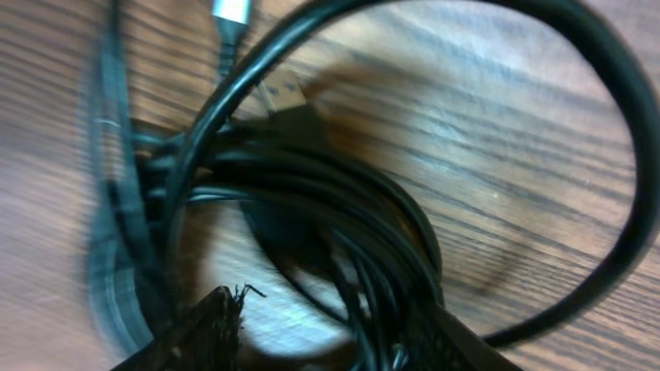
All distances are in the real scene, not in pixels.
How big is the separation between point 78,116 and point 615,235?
0.601 ft

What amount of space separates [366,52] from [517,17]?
44 millimetres

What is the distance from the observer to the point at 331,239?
0.11 meters

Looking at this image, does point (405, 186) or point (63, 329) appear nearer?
point (405, 186)

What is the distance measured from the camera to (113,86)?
0.381 ft

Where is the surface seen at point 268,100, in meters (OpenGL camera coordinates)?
(-0.019, 0.026, -0.106)

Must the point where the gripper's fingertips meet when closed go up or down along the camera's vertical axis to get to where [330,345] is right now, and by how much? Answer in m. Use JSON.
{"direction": "down", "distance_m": 0.023}

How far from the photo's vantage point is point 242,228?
11.7 cm

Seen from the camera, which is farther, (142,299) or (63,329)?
(63,329)

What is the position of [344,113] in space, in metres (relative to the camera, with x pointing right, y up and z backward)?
(0.006, 0.022, -0.107)

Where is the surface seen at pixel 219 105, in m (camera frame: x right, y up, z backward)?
(-0.033, 0.024, -0.101)

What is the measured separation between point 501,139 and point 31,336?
194 mm

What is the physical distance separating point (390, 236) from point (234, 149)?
0.176ft

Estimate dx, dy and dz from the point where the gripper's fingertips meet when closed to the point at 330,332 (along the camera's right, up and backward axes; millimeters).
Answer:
(1, -18, -24)

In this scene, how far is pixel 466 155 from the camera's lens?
10.4 centimetres

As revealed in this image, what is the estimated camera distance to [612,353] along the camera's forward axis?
10.7 cm

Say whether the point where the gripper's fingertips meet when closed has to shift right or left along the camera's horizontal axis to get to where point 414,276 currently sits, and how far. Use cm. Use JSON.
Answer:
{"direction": "right", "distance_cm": 2.6}

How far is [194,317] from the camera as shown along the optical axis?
0.236ft

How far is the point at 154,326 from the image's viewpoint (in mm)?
115

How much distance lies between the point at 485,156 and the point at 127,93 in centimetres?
12.1

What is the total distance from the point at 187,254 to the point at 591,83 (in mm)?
141

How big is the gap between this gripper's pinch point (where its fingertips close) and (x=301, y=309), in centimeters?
2.8

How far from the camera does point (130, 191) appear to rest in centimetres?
11.6

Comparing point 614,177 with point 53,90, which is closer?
point 614,177

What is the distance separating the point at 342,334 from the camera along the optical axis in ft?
0.39
